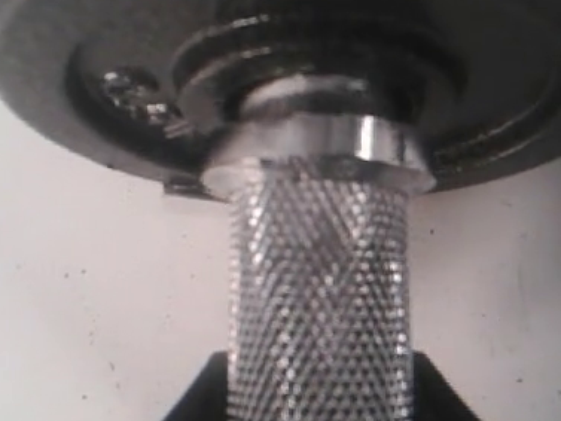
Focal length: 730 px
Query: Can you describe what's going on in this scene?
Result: A dumbbell is seen close up, with its knurled silver handle running down the middle and a dark, glossy plate filling the top. Behind it is a pale surface scattered with small dark specks. Dark angled shapes, probably part of the gripper, show on either side of the handle at the bottom.
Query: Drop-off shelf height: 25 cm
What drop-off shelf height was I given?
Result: The drop-off shelf height is 25 cm.
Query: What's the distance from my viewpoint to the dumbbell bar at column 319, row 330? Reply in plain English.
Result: I'd say 8.4 centimetres.
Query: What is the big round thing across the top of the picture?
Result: A dark weight plate
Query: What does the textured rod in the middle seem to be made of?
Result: It seems to be made of shiny, silver-coloured metal.
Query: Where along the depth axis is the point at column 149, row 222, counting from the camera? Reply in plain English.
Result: The camera is 17.3 centimetres from the point at column 149, row 222.
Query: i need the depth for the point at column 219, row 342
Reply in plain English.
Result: Estimated at 16.3 centimetres.
